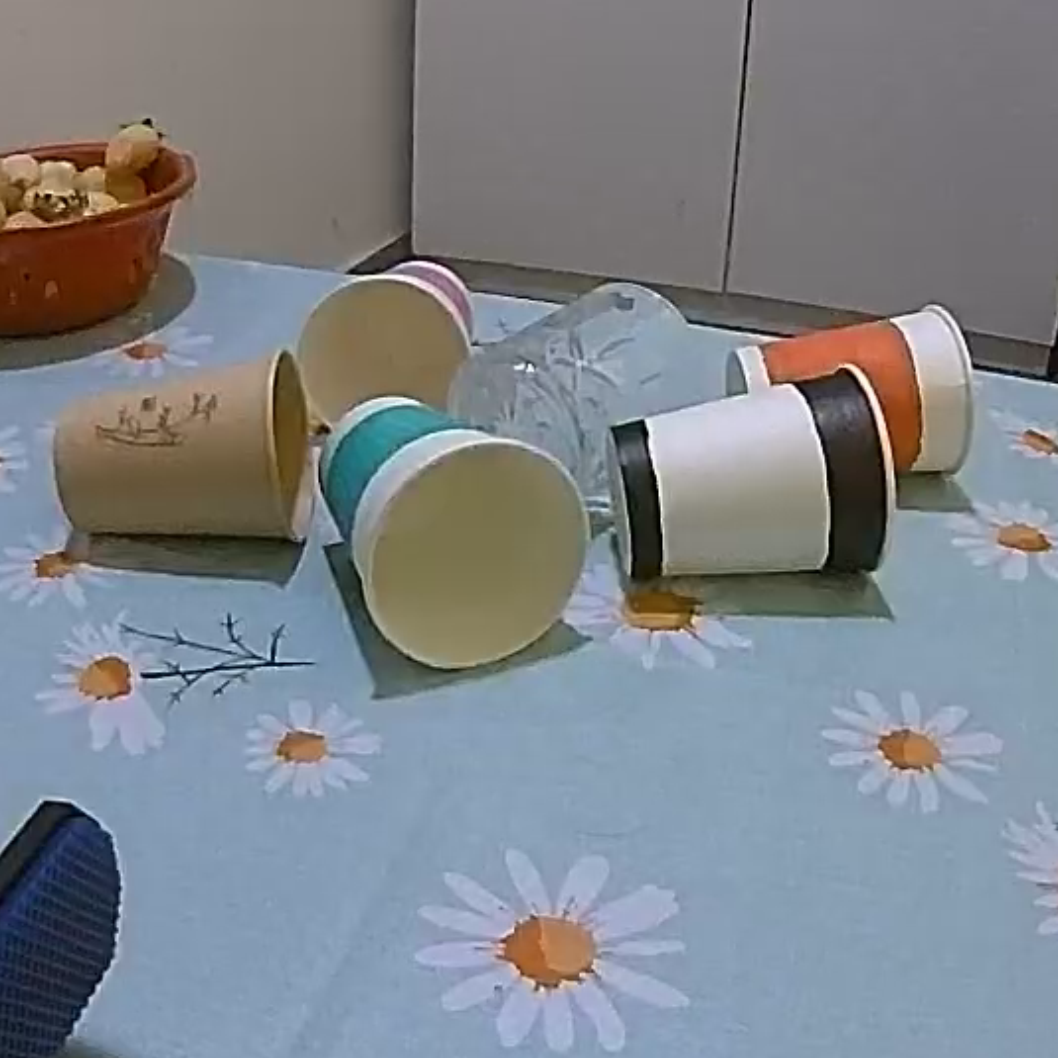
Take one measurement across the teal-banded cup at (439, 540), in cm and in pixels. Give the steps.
Physical span ≈ 7.2 cm
Opposite edges: (397, 647), (483, 432)
Span in the image = sqrt((483 - 397)^2 + (647 - 432)^2) = 232 px
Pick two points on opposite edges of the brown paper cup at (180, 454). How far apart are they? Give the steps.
Physical span ≈ 5.7 cm
Opposite edges: (180, 376), (180, 534)
Span in the image = 534 - 376 = 158 px
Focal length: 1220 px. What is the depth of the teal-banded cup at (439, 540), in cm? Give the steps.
Distance = focal length * physical span / span in the image = 1220 * 7.2 / 232 = 37.9 cm
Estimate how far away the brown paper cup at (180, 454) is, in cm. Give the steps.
Distance = focal length * physical span / span in the image = 1220 * 5.7 / 158 = 44.0 cm
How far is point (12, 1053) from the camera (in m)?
0.09
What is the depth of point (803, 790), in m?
0.34
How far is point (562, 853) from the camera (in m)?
0.32
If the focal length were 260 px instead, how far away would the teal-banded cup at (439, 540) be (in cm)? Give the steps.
Distance = focal length * physical span / span in the image = 260 * 7.2 / 232 = 8.1 cm
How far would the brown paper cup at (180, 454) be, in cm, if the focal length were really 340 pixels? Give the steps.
Distance = focal length * physical span / span in the image = 340 * 5.7 / 158 = 12.3 cm
